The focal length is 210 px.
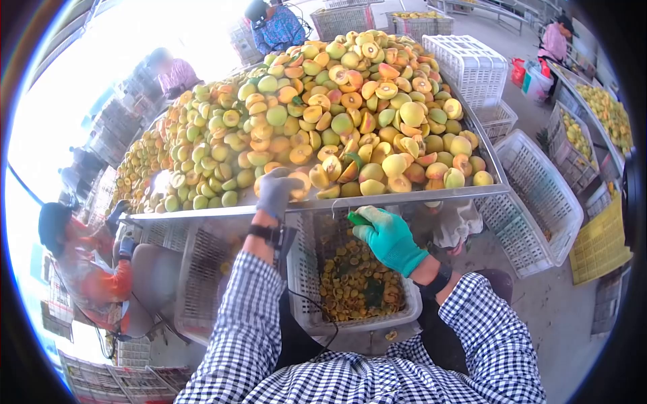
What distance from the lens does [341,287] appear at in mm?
754

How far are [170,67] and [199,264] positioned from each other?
192.5 cm

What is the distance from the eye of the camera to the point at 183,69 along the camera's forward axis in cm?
135.5

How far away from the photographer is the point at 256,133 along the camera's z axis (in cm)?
58.6

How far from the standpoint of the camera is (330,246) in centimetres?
87.3

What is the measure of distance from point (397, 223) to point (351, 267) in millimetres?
534

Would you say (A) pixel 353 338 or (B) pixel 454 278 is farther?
(A) pixel 353 338

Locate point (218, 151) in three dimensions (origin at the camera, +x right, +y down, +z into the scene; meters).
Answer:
(-0.352, -0.158, 0.626)

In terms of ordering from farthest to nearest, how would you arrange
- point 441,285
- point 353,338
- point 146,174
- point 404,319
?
point 146,174, point 353,338, point 404,319, point 441,285

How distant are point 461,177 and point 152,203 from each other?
1.20 metres

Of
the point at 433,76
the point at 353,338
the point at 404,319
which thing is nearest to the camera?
the point at 404,319

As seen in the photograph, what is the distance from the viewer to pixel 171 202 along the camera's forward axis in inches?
25.00

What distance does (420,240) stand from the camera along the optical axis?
761 millimetres

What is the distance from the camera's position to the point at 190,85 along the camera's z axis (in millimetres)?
1430

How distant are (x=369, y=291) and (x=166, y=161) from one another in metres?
1.16

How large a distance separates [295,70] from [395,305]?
2.921 ft

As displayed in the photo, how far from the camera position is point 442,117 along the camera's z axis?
50.4cm

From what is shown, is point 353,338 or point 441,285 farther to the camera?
point 353,338

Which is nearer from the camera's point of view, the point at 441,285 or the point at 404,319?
the point at 441,285

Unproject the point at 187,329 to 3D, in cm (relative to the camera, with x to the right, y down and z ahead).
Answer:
(-55.1, 53.2, 58.2)

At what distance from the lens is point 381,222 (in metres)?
0.31

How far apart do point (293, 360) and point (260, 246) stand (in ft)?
1.60

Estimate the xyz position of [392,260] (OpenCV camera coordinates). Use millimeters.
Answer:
(106, 94, 294)
